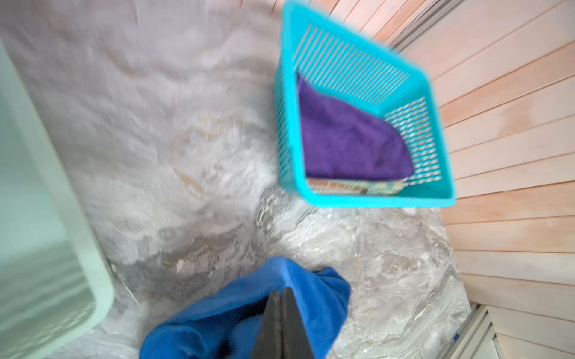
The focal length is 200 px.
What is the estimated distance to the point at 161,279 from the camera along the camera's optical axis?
22.7cm

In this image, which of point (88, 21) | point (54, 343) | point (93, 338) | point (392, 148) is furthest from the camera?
point (392, 148)

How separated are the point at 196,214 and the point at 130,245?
0.073 metres

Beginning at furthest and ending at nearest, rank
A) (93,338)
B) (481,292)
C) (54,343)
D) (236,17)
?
(481,292)
(236,17)
(93,338)
(54,343)

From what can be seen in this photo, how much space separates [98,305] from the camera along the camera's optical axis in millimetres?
140

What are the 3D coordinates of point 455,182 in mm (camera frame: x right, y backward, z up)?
(485, -559, 8)

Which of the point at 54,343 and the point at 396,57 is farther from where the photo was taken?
the point at 396,57

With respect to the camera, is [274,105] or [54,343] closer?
[54,343]

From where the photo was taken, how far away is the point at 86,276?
141 mm

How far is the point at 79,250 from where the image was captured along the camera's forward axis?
0.142 meters

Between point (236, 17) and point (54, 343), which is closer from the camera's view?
point (54, 343)

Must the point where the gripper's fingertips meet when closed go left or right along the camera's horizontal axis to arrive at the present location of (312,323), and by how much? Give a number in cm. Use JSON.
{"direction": "right", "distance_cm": 4.2}

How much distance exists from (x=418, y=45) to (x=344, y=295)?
656 mm

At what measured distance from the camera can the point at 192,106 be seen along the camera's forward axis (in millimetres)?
281

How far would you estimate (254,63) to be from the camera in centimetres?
34.6

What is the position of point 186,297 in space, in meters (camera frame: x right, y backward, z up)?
(-0.111, -0.234, -0.122)

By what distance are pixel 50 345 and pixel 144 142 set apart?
0.188m

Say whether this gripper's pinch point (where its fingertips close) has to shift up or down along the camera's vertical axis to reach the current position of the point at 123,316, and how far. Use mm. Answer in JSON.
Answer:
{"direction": "down", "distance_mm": 76}

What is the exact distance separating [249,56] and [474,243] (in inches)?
27.97

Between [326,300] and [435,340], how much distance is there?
339 millimetres

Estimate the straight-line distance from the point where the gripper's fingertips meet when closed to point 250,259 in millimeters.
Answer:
194

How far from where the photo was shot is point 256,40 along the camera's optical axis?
35.8 centimetres

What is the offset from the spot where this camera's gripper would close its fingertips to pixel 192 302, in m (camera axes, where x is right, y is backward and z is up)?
(-0.104, -0.143, -0.078)

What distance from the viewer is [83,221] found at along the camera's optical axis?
14.6 cm

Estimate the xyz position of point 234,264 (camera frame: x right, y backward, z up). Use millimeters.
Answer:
(-62, -266, -99)

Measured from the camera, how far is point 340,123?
337 mm

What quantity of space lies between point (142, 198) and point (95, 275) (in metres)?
0.106
